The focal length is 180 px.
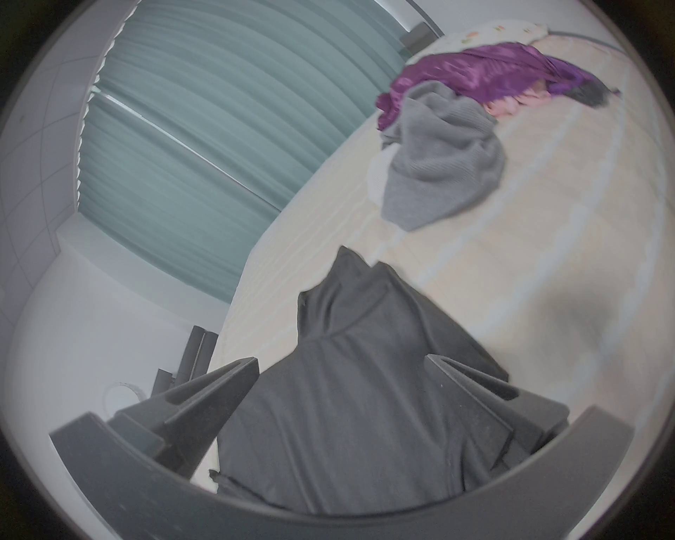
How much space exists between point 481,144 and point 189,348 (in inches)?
100.20

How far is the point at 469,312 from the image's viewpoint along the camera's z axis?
0.429 feet

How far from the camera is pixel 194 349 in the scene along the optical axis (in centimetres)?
163.9

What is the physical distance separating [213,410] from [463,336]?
0.164 metres

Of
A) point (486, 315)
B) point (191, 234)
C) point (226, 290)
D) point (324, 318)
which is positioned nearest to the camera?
point (486, 315)

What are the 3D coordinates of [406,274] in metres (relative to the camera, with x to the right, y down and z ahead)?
(0.079, 0.006, 0.199)

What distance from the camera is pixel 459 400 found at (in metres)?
0.056

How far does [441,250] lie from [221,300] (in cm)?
274.4

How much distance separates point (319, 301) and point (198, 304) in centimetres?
249.9

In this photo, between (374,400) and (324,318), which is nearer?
(374,400)

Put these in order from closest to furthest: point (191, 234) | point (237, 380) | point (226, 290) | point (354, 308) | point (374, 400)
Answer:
1. point (237, 380)
2. point (374, 400)
3. point (354, 308)
4. point (191, 234)
5. point (226, 290)

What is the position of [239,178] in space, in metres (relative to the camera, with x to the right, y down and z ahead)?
(-0.778, -0.726, 1.257)

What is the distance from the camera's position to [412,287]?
179 millimetres

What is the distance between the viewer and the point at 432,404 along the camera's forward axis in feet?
0.367

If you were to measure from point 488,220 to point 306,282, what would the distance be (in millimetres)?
312

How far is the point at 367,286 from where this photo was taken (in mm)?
222

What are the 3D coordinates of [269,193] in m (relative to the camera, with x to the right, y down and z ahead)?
(-0.557, -0.622, 1.377)

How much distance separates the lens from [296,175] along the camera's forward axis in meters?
1.307

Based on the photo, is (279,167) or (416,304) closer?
(416,304)

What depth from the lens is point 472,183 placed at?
0.144 m

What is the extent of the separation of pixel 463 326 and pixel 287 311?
0.314 metres

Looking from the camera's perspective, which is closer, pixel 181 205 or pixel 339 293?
pixel 339 293

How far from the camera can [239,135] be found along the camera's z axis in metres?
1.038
